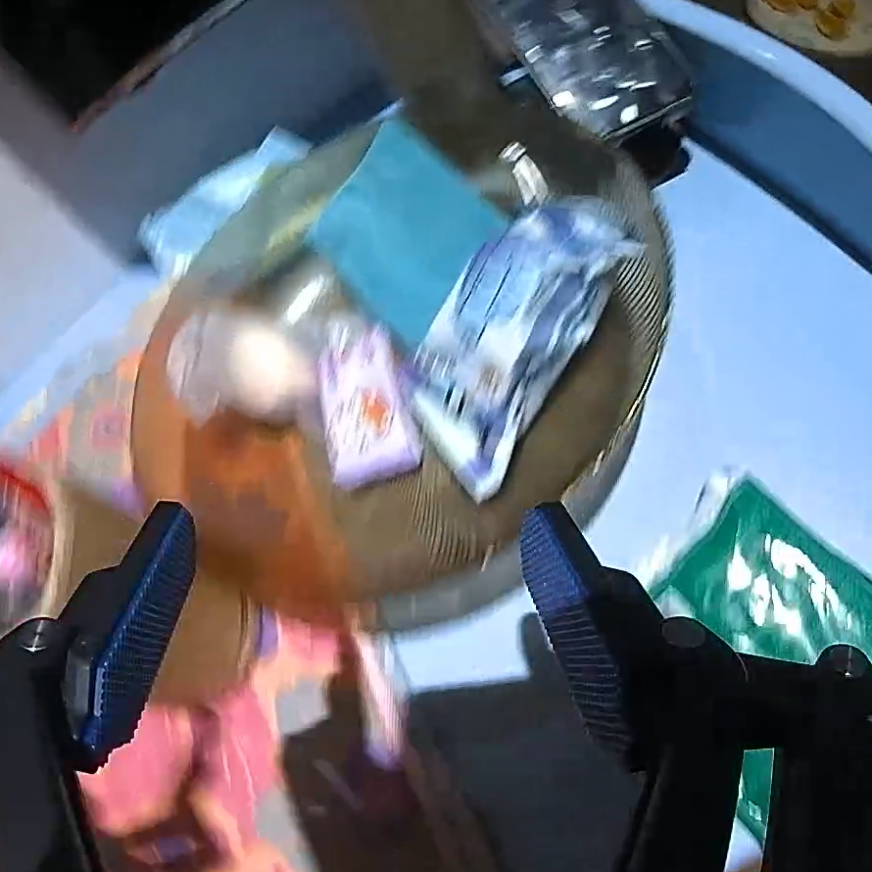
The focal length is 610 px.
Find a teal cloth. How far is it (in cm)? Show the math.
Position in the image: (404, 225)
Edges: (354, 296), (451, 166)
Apparent size = √((451 - 354)² + (296 - 166)²) = 162 px
Physical size ≈ 9.2 cm
Depth = focal length · physical size / apparent size = 610 · 9.2 / 162 = 34.6 cm
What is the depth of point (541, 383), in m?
0.24
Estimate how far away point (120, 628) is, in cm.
7.9
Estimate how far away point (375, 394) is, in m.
0.30
